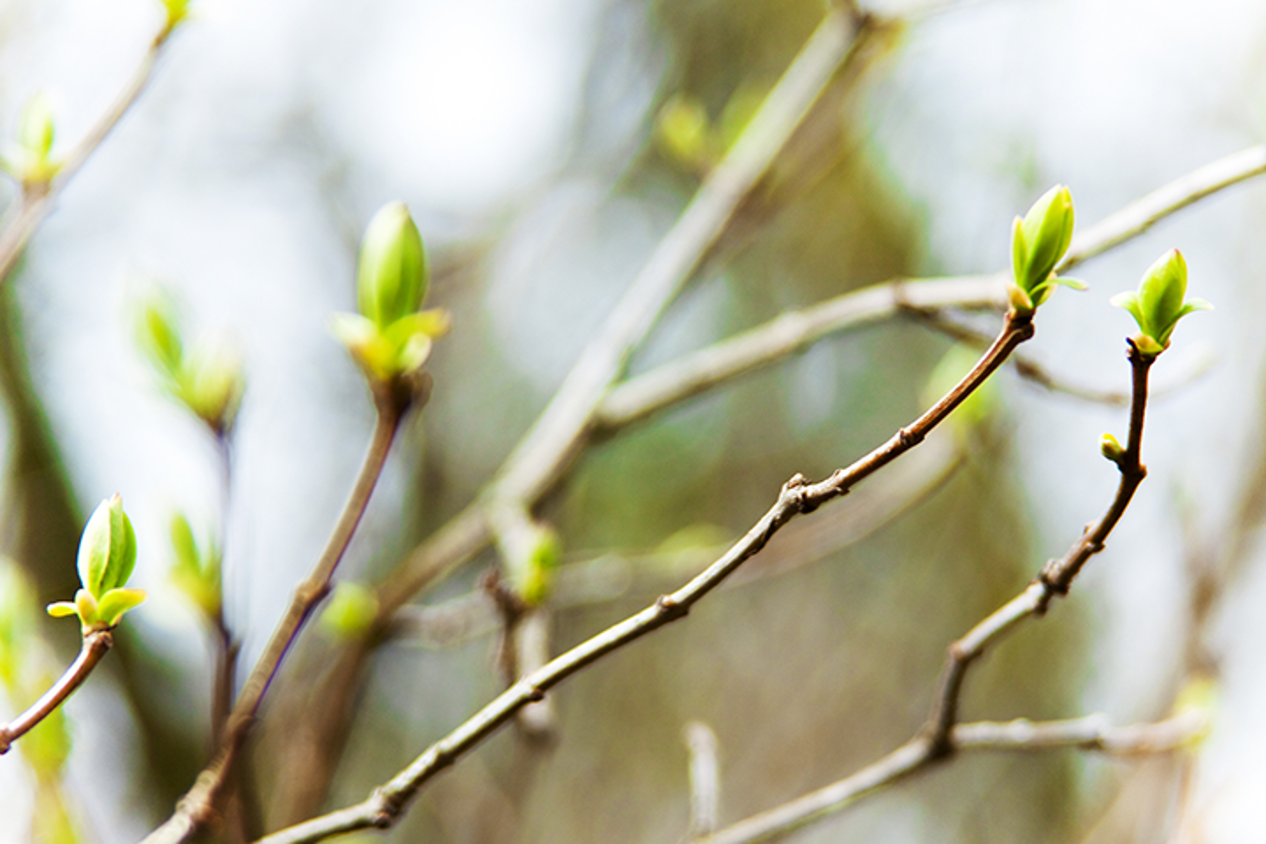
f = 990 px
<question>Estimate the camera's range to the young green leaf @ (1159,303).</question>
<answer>It's 116 millimeters away.</answer>
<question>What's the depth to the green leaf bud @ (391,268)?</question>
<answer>Somewhere near 145 millimeters.</answer>
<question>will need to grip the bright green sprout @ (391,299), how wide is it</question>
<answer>Best guess: 16 millimeters.</answer>
